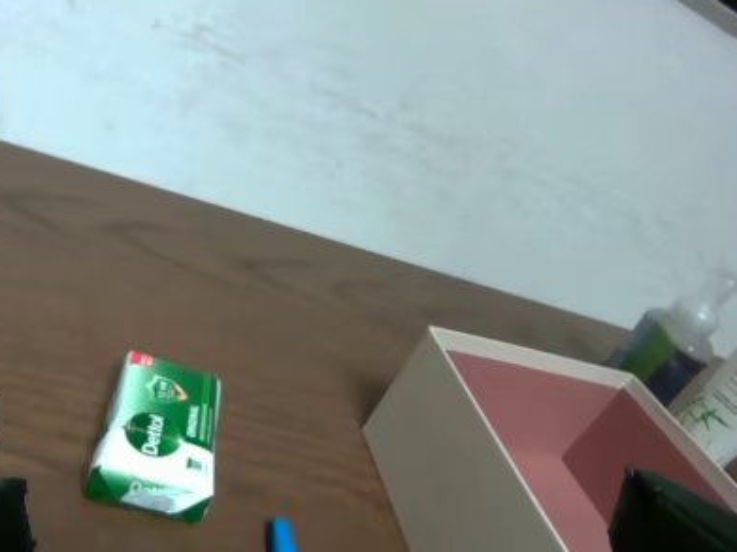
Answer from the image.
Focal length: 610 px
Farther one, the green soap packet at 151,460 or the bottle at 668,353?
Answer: The bottle.
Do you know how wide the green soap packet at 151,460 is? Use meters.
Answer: Approximately 0.054 meters.
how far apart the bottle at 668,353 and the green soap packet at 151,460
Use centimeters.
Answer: Approximately 50.1 centimeters.
